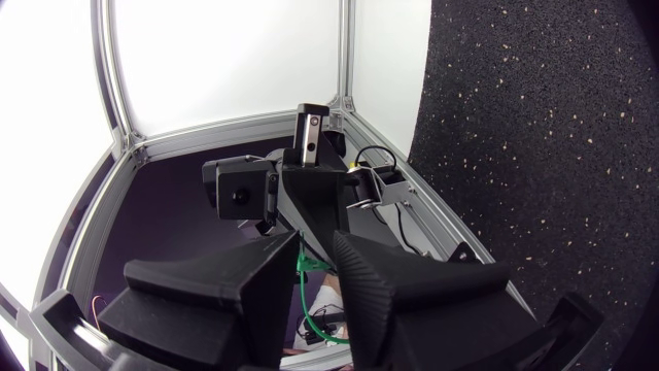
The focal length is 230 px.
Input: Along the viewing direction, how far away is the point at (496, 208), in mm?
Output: 274
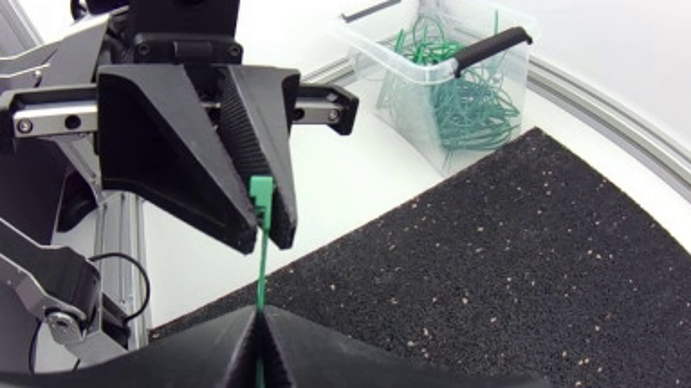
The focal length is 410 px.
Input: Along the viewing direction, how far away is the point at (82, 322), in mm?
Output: 339
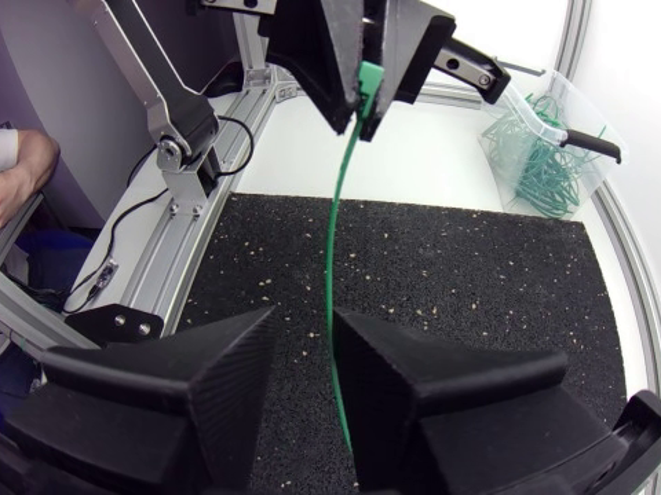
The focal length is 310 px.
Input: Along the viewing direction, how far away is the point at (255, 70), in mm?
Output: 612
